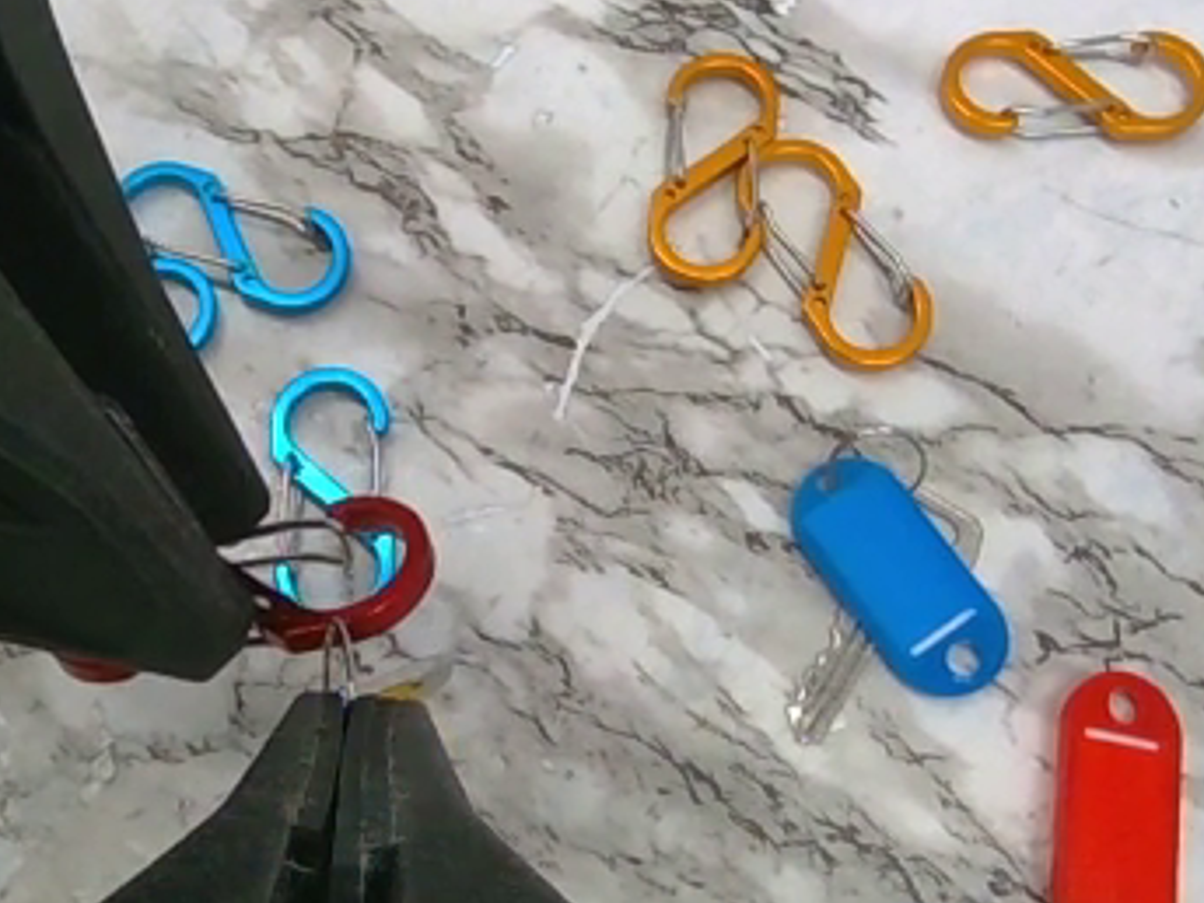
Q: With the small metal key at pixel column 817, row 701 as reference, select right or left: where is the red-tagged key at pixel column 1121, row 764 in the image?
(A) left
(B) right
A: B
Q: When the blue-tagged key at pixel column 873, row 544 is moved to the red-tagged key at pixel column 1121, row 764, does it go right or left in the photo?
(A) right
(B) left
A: A
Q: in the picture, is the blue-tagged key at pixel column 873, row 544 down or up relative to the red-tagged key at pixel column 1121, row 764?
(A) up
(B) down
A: A
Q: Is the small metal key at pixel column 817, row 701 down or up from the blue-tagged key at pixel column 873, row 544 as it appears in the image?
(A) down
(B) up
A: A
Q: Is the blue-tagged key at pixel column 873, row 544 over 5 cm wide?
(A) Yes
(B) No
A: B
